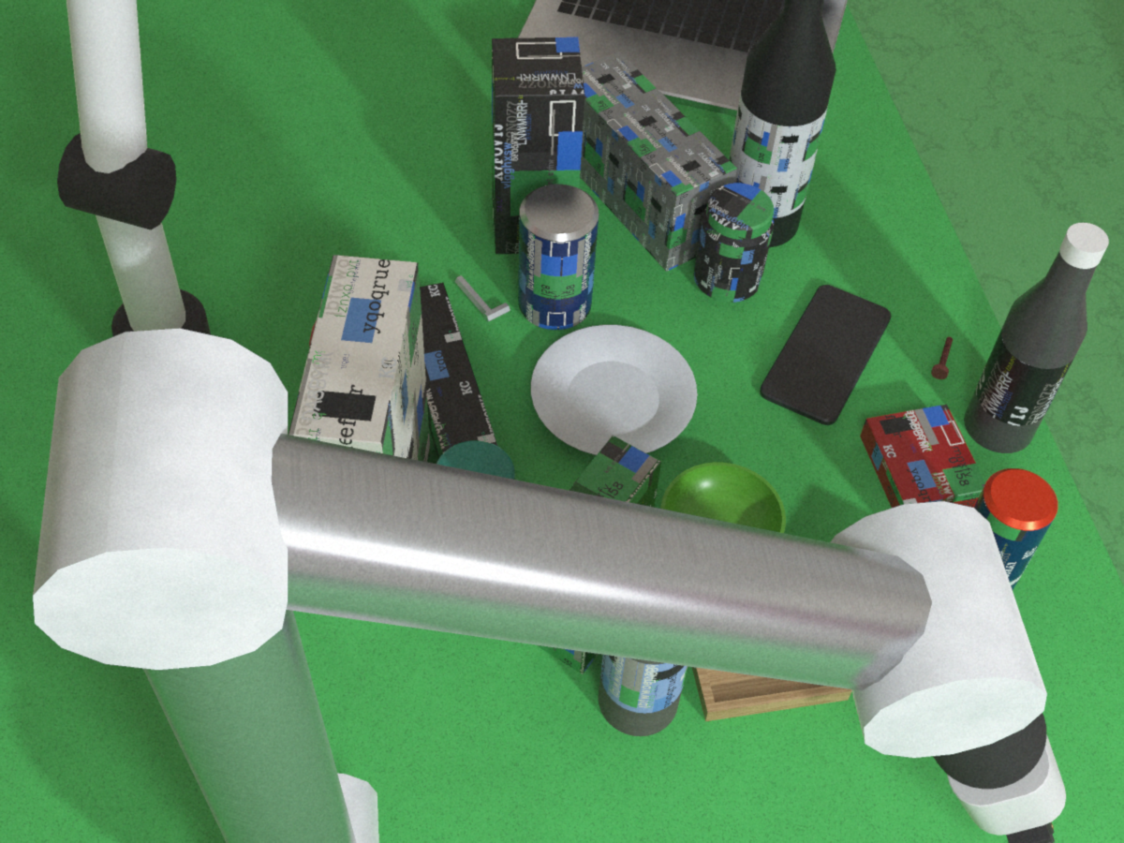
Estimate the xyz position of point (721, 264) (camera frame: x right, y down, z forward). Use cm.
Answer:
(14.0, -13.7, 126.5)

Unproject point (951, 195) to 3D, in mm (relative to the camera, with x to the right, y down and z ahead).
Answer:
(699, -406, 2593)

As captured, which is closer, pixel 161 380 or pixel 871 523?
pixel 161 380

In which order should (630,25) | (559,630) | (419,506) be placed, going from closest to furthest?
(419,506) → (559,630) → (630,25)

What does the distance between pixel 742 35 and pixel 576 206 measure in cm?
42.1

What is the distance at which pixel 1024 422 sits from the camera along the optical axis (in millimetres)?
1185

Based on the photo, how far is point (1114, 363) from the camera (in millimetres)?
2374

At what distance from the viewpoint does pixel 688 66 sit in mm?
1482

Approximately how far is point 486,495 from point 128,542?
0.491 feet

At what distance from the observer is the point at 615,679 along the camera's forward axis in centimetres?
100.2

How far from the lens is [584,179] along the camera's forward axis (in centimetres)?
138.9

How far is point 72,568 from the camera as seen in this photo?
484mm

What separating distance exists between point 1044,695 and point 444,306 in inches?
27.20

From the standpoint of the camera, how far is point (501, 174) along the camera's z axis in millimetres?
1251

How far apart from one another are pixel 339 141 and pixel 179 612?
965 mm

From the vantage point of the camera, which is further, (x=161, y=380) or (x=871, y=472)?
(x=871, y=472)

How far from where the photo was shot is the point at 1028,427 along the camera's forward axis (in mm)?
1193

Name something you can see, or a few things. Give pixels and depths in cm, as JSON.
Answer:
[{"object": "plate", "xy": [613, 389], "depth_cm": 124.0}, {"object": "jar", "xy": [733, 243], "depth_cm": 124.3}]
